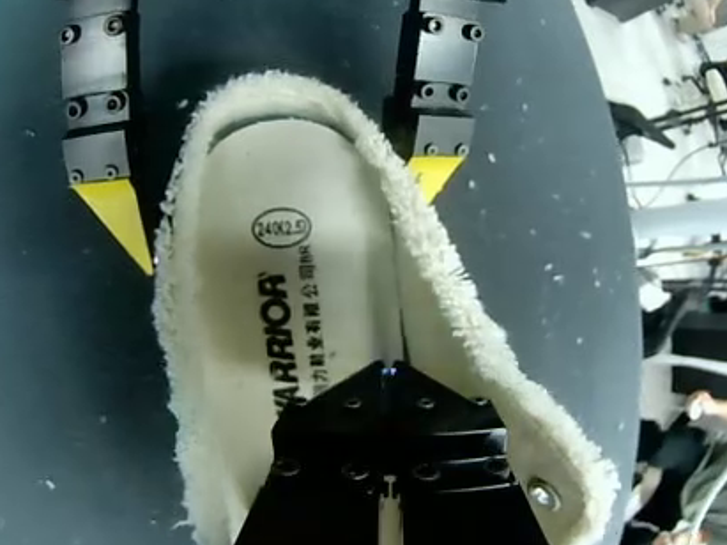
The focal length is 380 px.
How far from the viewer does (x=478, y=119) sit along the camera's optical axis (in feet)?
0.547

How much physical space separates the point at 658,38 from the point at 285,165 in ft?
10.686

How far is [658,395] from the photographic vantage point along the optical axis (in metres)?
1.541

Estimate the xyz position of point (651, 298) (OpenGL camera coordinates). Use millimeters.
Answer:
(877, -103, -898)

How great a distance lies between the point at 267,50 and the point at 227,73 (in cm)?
2.0

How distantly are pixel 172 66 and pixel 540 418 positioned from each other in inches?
6.66

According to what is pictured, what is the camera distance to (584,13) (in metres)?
1.342

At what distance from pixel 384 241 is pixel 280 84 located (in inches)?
2.15

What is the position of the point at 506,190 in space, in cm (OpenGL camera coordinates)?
(7.1, 4.0, -17.2)

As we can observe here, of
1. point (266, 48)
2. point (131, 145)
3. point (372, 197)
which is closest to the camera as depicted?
point (131, 145)

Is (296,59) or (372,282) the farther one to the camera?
(296,59)

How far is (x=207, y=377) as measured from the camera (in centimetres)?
10.8

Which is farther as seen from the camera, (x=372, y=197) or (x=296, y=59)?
(x=296, y=59)

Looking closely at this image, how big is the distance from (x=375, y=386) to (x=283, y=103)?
0.269 ft

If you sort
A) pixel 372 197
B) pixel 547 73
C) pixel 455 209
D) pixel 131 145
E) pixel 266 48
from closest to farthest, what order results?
1. pixel 131 145
2. pixel 372 197
3. pixel 266 48
4. pixel 455 209
5. pixel 547 73

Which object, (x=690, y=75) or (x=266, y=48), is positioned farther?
(x=690, y=75)

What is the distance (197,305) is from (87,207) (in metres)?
0.064

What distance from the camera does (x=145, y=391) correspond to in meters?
0.119

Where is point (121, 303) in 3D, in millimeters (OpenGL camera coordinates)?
(-89, -13, -116)

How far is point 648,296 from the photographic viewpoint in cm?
89.5

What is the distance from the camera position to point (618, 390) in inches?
8.41

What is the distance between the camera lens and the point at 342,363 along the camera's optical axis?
0.115m

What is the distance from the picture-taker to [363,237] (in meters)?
0.110
